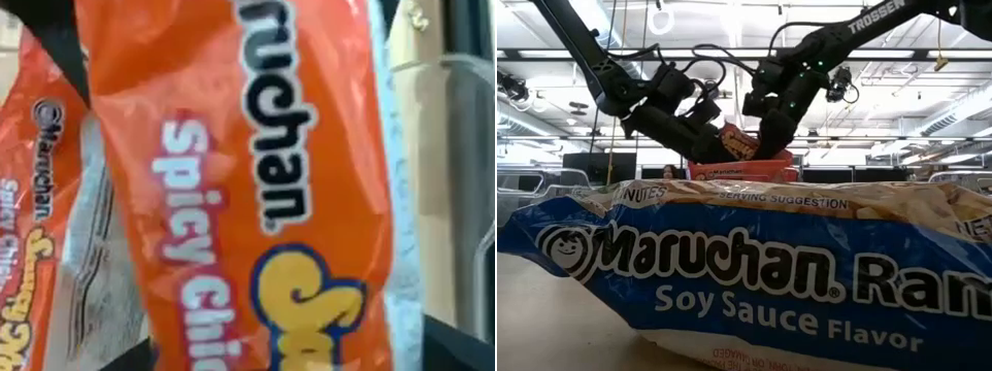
Input: fingertips to the packet at [266, 244], full move in tool frame pls
Measure in cm. No need to be exact. Say it as you would aloud.
Output: Left one centimetre, then up three centimetres, then back three centimetres
